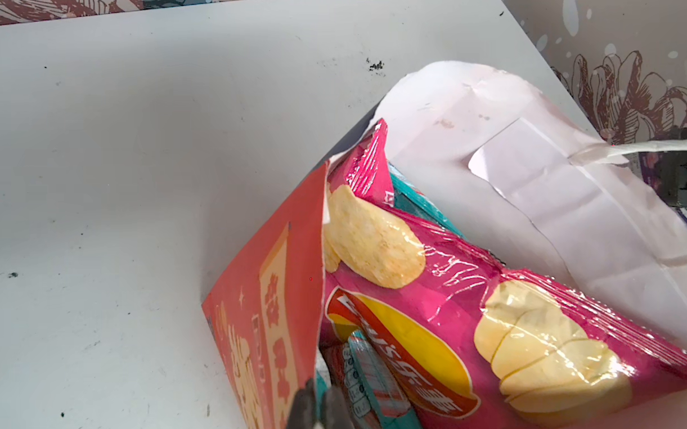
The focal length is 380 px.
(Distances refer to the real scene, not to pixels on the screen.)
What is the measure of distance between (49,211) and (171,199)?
10.3 centimetres

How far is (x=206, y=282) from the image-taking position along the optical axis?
351 millimetres

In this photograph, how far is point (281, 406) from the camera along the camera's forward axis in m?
0.117

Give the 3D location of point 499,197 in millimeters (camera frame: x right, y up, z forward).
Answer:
(93, 11, 237)

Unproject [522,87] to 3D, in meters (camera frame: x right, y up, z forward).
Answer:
(0.087, 0.059, 0.191)

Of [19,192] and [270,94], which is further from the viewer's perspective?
[270,94]

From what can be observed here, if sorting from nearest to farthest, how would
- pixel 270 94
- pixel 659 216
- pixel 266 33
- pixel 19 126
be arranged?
pixel 659 216, pixel 19 126, pixel 270 94, pixel 266 33

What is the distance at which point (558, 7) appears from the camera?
68.7 centimetres

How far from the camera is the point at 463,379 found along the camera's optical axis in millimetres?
232

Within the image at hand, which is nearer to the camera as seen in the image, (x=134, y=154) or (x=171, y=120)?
(x=134, y=154)

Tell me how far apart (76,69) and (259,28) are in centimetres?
22.1

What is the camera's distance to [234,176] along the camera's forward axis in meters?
0.398

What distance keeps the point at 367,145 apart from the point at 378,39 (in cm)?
42.2

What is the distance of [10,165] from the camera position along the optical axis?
325 mm

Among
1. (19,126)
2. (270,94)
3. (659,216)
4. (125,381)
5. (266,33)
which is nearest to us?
(659,216)

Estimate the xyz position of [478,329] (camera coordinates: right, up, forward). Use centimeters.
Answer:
(7.3, -5.8, 21.9)

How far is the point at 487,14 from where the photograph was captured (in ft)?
2.182

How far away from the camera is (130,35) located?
0.413 m

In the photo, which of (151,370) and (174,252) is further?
(174,252)

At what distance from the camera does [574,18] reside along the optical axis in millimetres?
674

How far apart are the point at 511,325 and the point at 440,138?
0.101m

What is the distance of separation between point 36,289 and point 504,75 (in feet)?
1.225

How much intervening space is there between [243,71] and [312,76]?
0.291 ft
